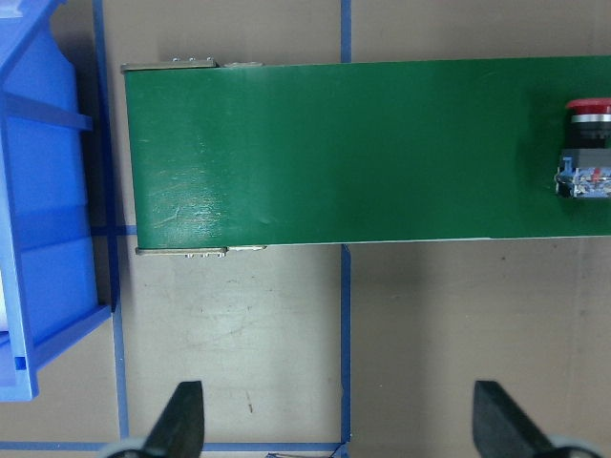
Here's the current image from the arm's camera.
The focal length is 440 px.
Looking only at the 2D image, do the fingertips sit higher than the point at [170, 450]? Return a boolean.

true

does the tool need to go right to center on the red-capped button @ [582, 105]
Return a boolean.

true

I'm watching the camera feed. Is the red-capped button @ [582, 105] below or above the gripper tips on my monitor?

above

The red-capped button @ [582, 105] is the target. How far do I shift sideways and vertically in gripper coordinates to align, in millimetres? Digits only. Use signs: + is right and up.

[210, 136]

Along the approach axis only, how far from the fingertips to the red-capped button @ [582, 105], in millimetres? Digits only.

218

